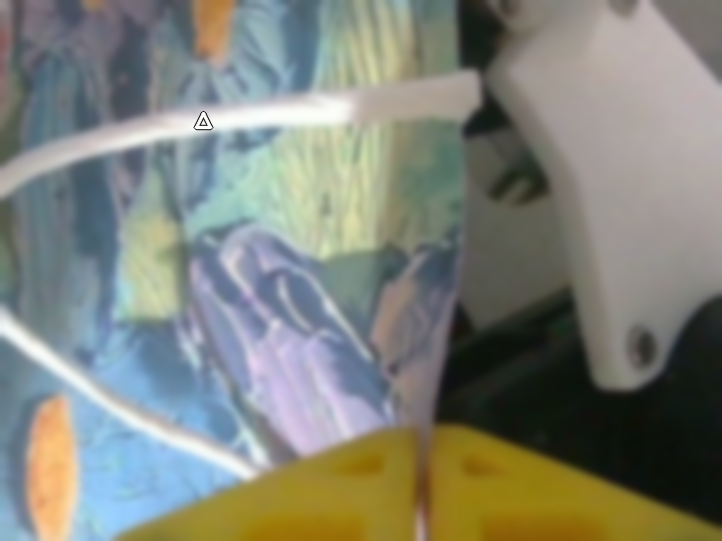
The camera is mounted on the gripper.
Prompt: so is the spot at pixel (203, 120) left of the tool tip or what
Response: yes

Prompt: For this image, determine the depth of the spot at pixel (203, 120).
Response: 120 mm

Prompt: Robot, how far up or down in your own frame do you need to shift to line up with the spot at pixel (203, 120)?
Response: 28 mm up

